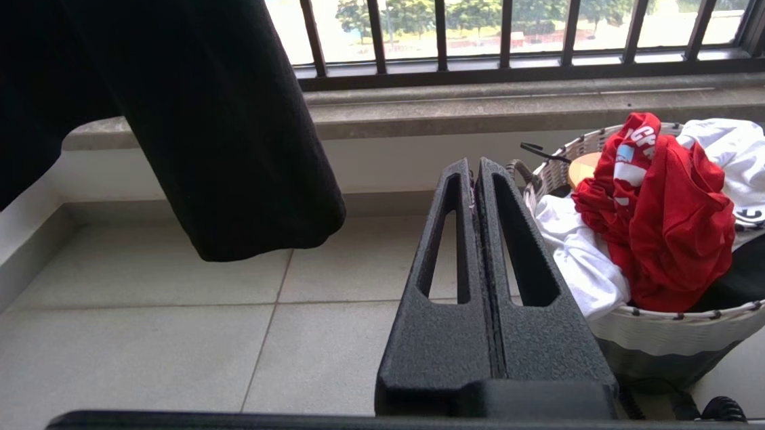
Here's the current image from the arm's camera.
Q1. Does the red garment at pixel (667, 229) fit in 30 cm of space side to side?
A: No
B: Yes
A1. B

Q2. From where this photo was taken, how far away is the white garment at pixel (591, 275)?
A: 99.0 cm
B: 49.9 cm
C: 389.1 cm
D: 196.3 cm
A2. B

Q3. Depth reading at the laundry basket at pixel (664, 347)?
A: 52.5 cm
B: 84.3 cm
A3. A

